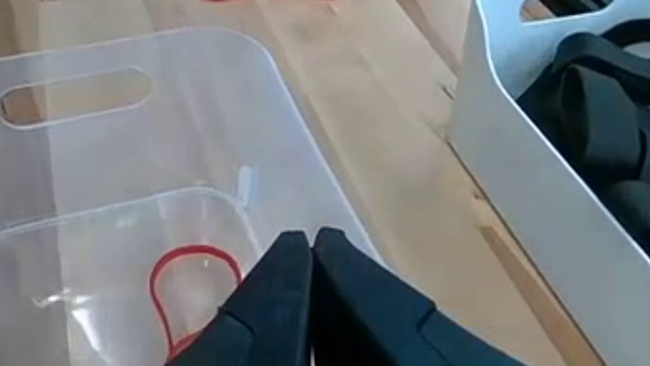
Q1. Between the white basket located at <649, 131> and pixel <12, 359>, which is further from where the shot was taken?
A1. the white basket located at <649, 131>

